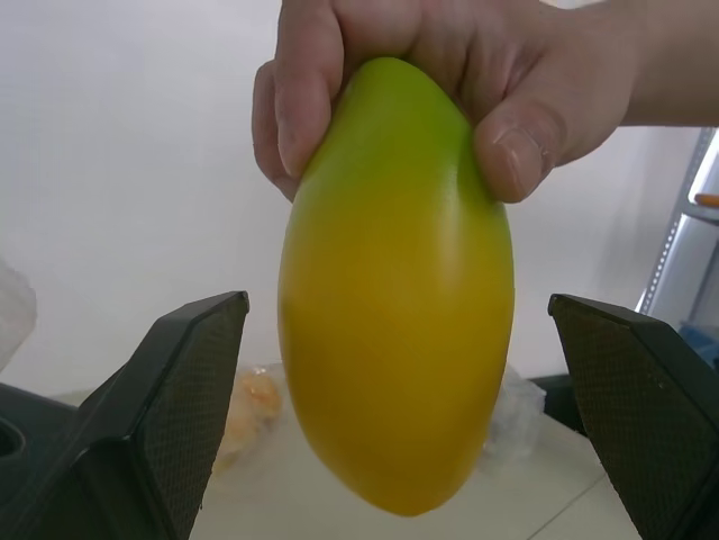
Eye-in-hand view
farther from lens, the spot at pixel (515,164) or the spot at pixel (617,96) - The spot at pixel (617,96)
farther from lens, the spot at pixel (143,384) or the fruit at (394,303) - The fruit at (394,303)
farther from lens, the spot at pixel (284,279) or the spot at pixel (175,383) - The spot at pixel (284,279)
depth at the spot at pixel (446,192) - 9.5 cm
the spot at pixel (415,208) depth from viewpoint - 9.3 cm
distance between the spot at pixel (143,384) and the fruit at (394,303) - 4.7 cm
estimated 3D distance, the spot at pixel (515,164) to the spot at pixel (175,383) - 8.0 cm
